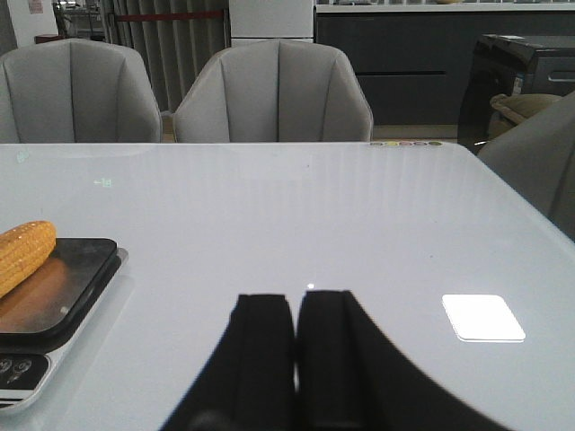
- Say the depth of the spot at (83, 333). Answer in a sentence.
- From where the picture was taken, the spot at (83, 333) is about 376 millimetres away.
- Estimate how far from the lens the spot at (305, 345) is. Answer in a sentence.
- The spot at (305, 345) appears at a camera distance of 93 millimetres.
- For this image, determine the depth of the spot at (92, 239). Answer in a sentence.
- The depth at the spot at (92, 239) is 450 millimetres.
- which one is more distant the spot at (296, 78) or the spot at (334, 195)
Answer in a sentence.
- Measured from the camera, the farther of the spot at (296, 78) and the spot at (334, 195) is the spot at (296, 78).
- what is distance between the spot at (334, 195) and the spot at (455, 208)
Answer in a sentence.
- The 3D distance between the spot at (334, 195) and the spot at (455, 208) comes to 162 millimetres.
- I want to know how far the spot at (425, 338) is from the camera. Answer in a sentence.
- The spot at (425, 338) is at a depth of 371 millimetres.
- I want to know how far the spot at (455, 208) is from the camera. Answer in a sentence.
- Relative to the camera, the spot at (455, 208) sits at a depth of 593 millimetres.
